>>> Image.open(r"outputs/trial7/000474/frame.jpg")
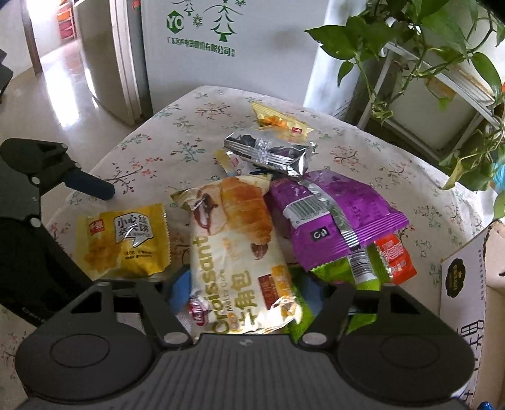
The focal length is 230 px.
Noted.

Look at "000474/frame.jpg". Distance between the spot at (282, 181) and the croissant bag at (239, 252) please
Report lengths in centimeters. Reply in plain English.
Close to 7.0 cm.

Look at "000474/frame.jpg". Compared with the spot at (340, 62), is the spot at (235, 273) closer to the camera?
Yes.

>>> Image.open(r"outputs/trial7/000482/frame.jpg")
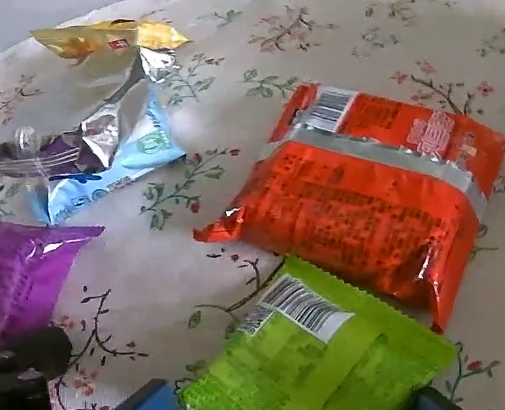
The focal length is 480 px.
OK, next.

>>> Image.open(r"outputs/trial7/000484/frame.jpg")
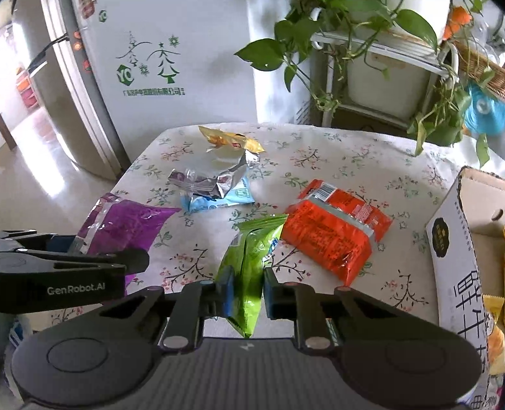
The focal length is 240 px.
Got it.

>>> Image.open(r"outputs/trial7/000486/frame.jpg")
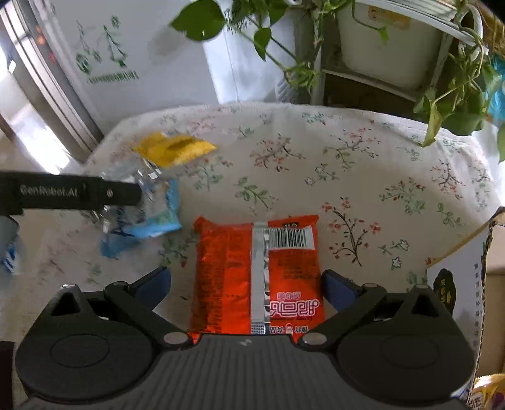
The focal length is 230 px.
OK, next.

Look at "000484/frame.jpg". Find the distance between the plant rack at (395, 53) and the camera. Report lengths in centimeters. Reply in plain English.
About 23.3 cm from the camera.

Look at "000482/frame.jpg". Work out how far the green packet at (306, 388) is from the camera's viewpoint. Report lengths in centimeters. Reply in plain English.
14.4 cm, roughly.

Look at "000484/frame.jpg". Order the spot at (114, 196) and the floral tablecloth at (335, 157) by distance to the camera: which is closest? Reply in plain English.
Pretty sure it's the spot at (114, 196).

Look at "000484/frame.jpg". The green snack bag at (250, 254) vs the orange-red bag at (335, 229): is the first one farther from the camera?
No.

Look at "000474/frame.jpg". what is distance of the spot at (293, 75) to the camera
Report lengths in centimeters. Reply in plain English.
It's 31.1 cm away.

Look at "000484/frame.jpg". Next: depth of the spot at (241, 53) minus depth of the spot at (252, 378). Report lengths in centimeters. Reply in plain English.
The spot at (241, 53) is 22.9 cm farther back.

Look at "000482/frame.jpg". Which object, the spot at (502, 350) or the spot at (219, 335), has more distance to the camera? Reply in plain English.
That would be the spot at (219, 335).

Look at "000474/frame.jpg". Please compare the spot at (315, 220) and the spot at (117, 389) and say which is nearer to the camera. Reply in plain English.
I'd say the spot at (117, 389).

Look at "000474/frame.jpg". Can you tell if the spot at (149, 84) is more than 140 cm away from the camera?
No.

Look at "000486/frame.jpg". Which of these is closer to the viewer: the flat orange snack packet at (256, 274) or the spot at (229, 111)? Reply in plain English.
Should be the flat orange snack packet at (256, 274).

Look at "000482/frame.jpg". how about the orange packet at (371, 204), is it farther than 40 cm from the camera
No.

